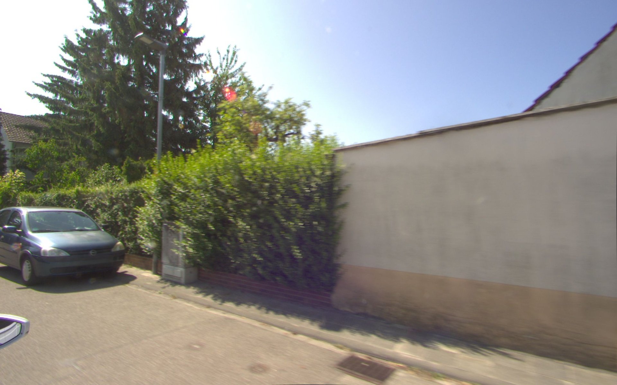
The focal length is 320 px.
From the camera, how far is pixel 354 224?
14.8ft

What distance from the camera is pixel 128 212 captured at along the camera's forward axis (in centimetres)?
808

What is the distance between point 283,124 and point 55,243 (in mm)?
4844

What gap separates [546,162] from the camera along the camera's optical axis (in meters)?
3.31

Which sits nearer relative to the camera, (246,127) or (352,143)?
(352,143)

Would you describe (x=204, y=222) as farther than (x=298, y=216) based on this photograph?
Yes

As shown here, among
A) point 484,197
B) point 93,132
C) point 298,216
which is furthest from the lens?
point 93,132

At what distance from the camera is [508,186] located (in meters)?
3.47

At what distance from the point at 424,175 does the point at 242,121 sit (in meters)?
3.89

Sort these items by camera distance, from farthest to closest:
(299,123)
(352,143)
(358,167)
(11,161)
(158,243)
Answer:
(11,161) > (158,243) > (299,123) > (352,143) > (358,167)

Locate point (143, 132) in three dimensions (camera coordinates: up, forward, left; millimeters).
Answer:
(3964, 19840, 10427)

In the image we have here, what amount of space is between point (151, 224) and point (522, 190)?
6.76 metres

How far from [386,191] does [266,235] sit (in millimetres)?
2133

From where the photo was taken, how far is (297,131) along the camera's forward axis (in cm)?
770

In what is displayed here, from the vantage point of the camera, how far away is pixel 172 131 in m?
22.9

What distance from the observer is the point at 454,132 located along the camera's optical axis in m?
3.81

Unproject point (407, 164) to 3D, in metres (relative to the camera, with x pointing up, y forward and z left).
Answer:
(0.43, 4.13, -1.29)

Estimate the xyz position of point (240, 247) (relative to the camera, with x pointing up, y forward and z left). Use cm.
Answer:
(-82, 547, 118)

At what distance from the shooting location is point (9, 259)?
646 centimetres

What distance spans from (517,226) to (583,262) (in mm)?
630

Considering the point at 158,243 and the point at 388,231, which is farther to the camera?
the point at 158,243

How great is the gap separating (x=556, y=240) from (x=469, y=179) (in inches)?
40.2

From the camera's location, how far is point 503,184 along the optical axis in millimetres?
3511
